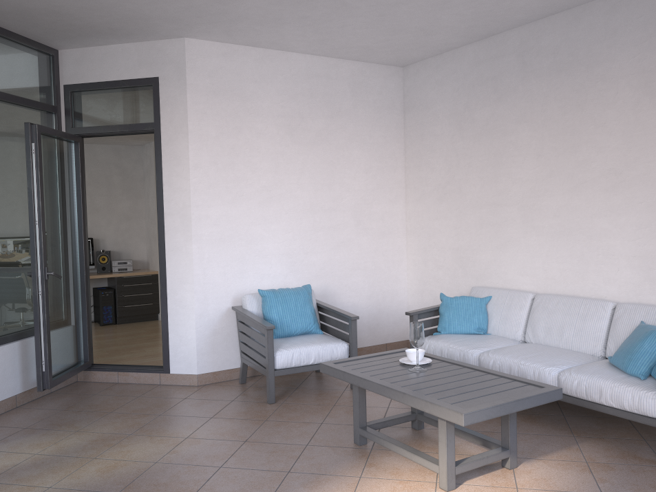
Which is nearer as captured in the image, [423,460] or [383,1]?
[423,460]

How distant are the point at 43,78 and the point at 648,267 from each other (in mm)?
4917

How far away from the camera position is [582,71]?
451 cm

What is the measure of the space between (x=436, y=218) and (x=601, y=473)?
10.1 ft

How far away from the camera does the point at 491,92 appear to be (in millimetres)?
5252

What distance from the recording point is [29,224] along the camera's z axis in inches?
179

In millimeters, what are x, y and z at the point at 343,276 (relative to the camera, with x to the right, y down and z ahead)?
(146, 299, 5897)

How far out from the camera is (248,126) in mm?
5327

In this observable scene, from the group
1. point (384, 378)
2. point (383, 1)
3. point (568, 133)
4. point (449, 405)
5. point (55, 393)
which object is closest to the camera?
point (449, 405)

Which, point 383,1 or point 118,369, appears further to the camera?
point 118,369

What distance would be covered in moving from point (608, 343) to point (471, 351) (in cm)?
92

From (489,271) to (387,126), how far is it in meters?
1.81

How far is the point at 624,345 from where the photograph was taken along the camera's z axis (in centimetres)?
377

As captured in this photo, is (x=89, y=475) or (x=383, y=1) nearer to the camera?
(x=89, y=475)

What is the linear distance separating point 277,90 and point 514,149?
6.97 feet

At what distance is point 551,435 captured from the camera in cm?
381

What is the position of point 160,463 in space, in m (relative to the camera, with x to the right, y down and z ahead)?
(-0.96, 1.25, 3.52)

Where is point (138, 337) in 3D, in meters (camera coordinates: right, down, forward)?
(-2.46, 1.19, 7.91)

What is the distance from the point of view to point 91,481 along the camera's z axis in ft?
10.8

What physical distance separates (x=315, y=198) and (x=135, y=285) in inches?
175

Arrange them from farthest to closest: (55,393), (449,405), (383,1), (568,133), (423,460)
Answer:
1. (55,393)
2. (568,133)
3. (383,1)
4. (423,460)
5. (449,405)

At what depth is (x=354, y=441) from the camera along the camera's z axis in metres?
3.75

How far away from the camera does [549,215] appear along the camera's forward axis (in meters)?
4.81
